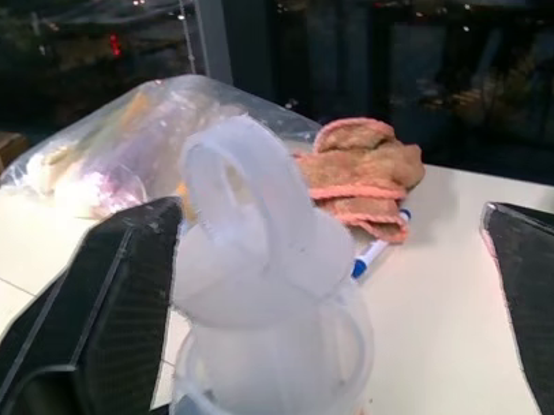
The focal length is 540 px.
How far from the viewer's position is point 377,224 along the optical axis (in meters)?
0.54

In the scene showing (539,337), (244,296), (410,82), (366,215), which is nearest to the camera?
(539,337)

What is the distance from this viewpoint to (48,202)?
64.0cm

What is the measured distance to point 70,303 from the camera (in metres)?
0.07

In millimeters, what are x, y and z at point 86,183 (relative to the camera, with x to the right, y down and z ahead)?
(-218, -28, 611)

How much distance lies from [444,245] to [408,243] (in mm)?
33

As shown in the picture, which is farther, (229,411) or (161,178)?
(161,178)

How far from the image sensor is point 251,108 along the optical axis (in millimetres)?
743

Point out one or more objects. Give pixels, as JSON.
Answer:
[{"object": "pen", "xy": [362, 265]}]

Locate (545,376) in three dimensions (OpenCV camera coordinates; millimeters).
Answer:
(41, 25, 83)

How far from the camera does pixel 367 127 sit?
2.032ft

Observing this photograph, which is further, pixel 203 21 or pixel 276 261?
pixel 203 21

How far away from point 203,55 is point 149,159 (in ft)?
1.76

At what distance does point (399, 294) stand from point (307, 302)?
374 mm

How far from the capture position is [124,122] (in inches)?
27.77

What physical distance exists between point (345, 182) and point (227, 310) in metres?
0.45

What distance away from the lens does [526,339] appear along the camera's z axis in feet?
0.29

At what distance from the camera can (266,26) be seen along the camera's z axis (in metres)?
1.06
